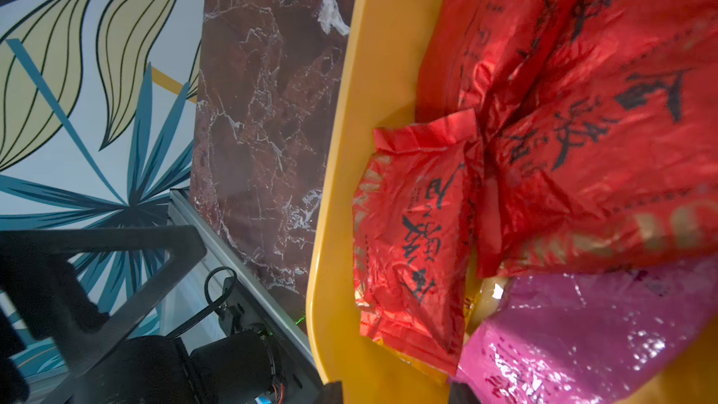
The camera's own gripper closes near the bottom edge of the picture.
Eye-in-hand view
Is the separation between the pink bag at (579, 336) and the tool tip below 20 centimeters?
yes
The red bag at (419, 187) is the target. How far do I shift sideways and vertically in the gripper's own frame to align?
right by 0.9 centimeters, up by 5.3 centimeters
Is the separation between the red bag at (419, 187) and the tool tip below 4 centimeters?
no
